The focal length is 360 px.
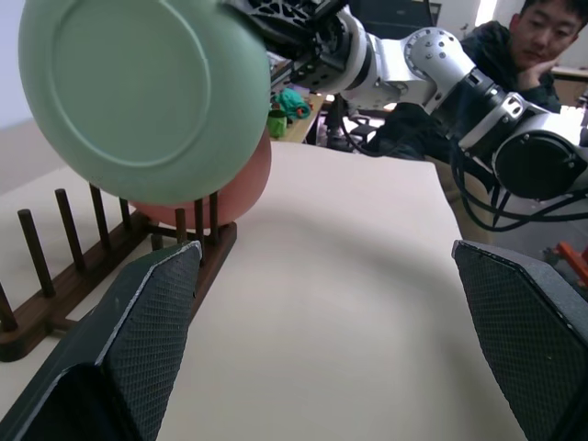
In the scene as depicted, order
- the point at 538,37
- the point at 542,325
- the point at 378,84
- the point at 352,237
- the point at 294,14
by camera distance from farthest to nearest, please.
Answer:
the point at 538,37 > the point at 352,237 > the point at 378,84 > the point at 294,14 > the point at 542,325

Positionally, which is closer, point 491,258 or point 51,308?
point 491,258

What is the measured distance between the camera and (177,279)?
0.280ft

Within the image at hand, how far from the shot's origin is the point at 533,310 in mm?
68

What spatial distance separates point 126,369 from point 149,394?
0.034 feet

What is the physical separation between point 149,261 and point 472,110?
32.2 cm

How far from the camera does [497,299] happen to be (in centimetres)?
8.0

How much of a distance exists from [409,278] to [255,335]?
0.174 m

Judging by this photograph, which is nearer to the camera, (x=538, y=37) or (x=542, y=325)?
(x=542, y=325)

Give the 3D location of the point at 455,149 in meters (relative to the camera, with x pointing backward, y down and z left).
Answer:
(-0.348, -0.073, -0.158)

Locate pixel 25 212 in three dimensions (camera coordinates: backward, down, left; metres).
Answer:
(-0.256, -0.009, 0.189)

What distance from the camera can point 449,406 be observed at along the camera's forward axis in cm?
24.8

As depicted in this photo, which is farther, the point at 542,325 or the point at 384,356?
the point at 384,356

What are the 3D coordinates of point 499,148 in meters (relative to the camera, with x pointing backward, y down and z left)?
(-0.302, -0.065, -0.175)

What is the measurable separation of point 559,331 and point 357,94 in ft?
0.980

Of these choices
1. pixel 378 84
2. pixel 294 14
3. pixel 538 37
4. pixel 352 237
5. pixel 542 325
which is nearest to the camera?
pixel 542 325

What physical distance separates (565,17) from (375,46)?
3.040 ft

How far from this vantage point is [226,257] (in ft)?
1.221

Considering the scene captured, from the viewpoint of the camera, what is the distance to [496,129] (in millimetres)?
308

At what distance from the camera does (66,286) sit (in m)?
0.296

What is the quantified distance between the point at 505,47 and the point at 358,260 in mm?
913

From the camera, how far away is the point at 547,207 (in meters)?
0.334

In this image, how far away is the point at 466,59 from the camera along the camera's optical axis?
0.321 metres
